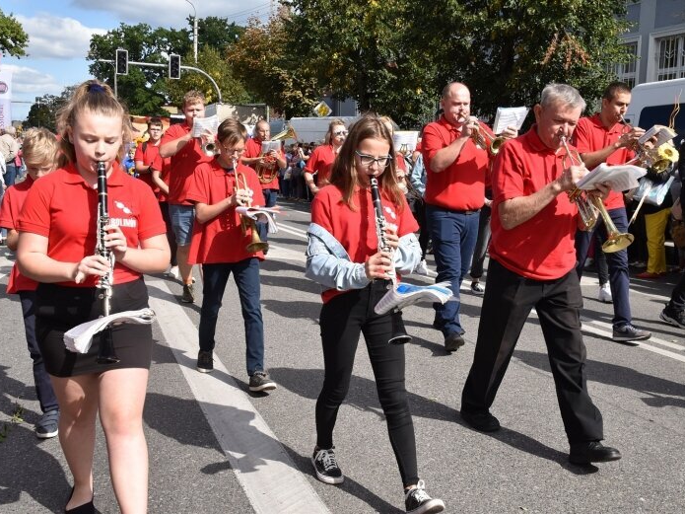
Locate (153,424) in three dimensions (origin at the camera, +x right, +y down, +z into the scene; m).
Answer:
(-1.09, 0.97, 4.40)

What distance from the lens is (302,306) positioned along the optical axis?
7.83m

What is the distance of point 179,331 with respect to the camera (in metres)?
6.63

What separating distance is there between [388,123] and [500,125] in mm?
2787

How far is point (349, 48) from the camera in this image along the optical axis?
23734 millimetres

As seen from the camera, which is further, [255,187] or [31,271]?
[255,187]

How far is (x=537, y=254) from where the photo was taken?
12.8 ft

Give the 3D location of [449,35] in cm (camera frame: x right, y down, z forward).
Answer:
(260, -536, 1830)

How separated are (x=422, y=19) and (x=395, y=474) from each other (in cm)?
1646

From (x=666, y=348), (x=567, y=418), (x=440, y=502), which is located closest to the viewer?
(x=440, y=502)

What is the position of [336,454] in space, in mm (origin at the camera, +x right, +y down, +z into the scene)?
(-31, 1027, 3954)

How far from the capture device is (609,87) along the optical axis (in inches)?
237

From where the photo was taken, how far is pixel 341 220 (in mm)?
3358

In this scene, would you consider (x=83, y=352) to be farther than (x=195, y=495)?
No

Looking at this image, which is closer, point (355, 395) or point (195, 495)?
point (195, 495)

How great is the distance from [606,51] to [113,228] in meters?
17.4

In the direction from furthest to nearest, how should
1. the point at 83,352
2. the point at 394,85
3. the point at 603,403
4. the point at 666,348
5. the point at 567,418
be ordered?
the point at 394,85
the point at 666,348
the point at 603,403
the point at 567,418
the point at 83,352

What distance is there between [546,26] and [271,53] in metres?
21.9

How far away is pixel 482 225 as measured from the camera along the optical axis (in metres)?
8.61

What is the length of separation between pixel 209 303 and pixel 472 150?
2.44m

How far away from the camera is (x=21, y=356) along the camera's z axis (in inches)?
234

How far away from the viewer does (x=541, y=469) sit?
378 cm

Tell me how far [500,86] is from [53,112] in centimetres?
1623
